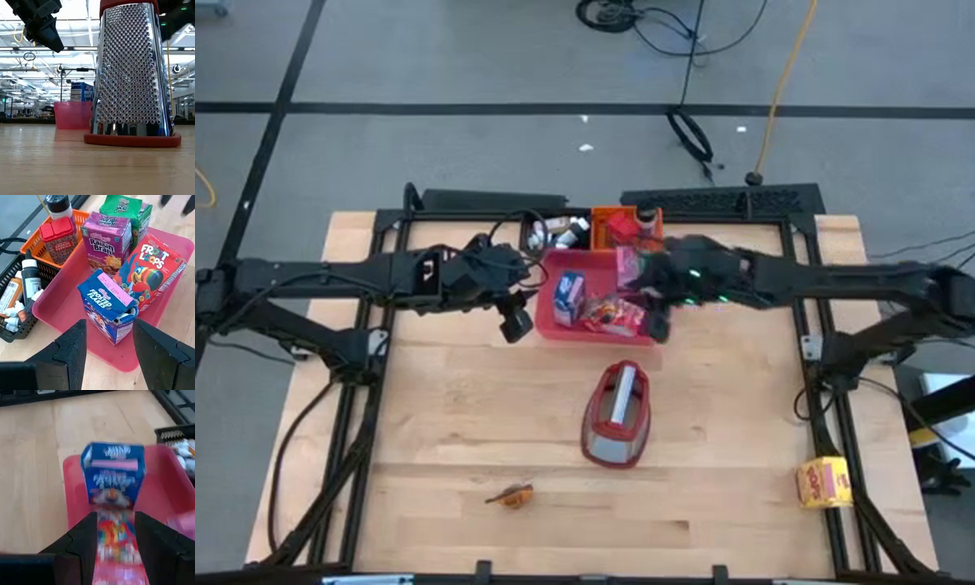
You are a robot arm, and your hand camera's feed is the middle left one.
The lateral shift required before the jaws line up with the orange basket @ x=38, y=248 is 134 mm to the left.
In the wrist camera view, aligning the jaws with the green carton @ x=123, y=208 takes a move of 40 mm to the right and 89 mm up.
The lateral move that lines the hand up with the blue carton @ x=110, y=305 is 11 mm to the right.
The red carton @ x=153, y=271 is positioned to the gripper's right.
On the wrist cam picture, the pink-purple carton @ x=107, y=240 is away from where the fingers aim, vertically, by 40 mm up.
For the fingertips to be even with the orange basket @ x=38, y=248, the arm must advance 309 mm.
